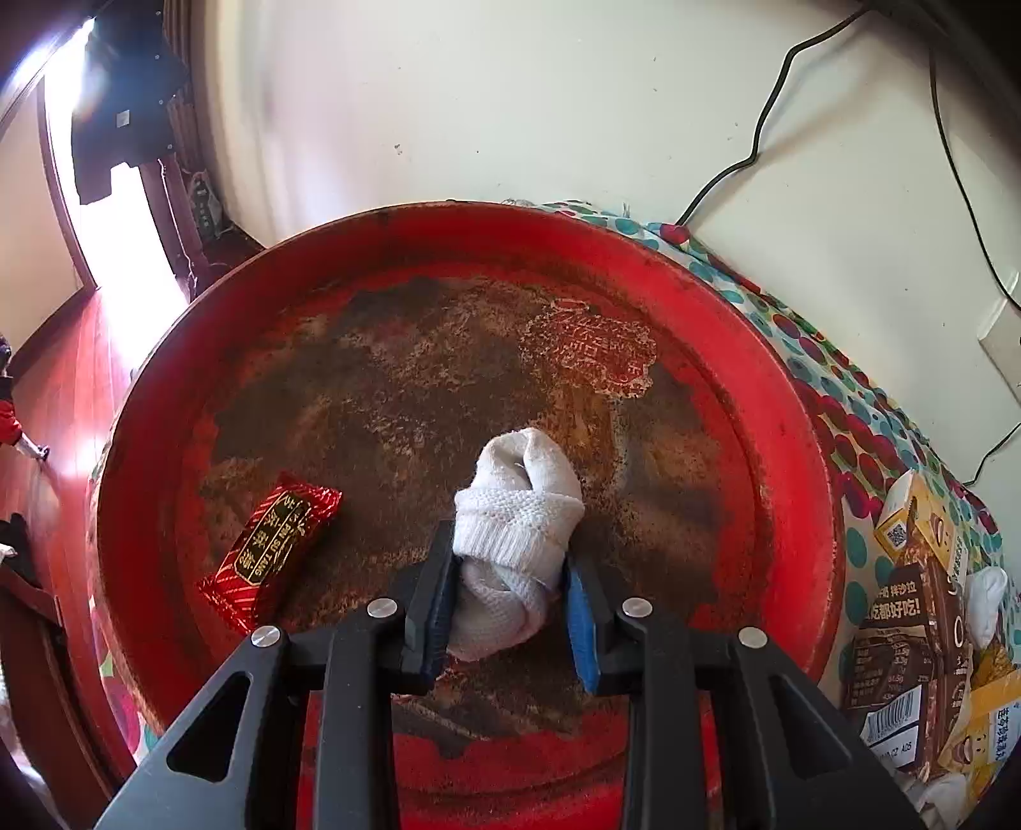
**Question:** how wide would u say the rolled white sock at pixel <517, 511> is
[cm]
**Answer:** 3.1 centimetres

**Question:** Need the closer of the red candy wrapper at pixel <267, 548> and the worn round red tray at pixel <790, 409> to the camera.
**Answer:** The red candy wrapper

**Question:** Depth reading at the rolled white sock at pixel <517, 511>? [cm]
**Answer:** 10.4 centimetres

